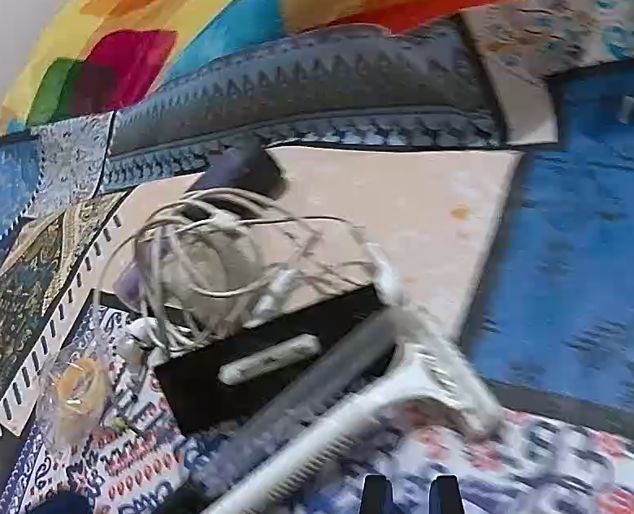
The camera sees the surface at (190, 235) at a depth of 0.152 m.
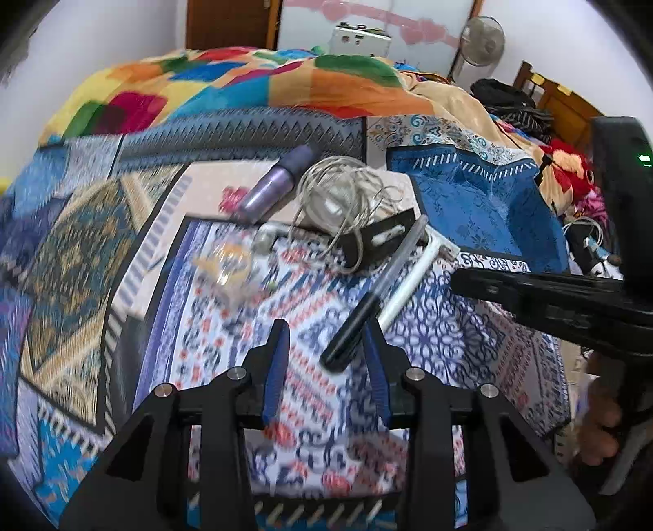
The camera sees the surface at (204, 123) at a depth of 0.261 m.
